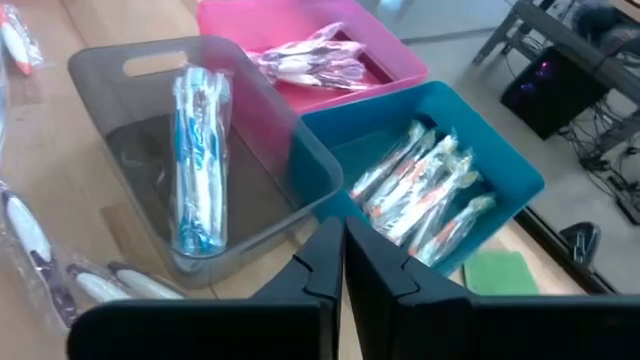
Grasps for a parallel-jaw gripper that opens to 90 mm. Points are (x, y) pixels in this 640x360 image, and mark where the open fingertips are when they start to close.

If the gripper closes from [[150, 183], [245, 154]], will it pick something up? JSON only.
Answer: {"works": true}

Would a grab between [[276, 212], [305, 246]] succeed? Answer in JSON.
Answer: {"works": true}

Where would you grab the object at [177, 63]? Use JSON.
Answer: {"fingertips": [[155, 185], [241, 155]]}

